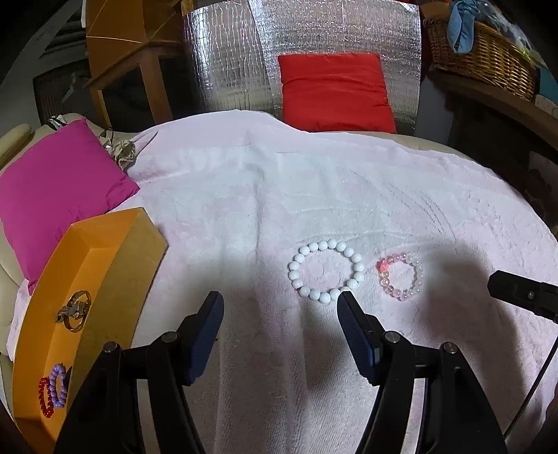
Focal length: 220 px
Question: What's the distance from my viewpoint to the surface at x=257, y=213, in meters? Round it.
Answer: 0.27

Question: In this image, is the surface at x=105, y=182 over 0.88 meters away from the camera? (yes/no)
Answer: no

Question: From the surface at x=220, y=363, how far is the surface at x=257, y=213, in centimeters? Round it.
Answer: 18

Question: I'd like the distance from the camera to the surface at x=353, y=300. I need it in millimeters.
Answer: 106

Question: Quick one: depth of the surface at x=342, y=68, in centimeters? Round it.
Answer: 58

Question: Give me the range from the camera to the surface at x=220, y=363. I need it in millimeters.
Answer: 148

